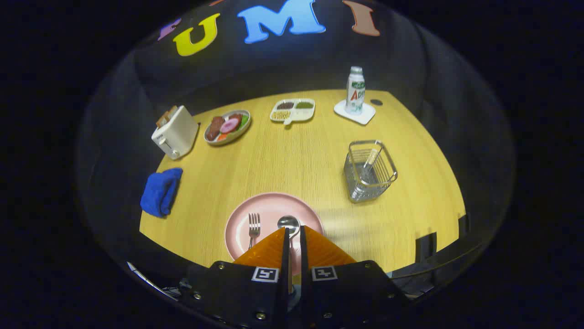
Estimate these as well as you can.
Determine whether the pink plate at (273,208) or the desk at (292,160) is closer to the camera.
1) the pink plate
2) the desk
1) the pink plate
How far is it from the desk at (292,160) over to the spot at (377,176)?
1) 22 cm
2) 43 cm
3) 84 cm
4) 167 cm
1) 22 cm
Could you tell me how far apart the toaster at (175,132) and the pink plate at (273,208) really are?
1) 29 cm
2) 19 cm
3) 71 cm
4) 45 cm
4) 45 cm
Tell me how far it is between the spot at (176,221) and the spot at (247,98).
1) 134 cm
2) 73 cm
2) 73 cm
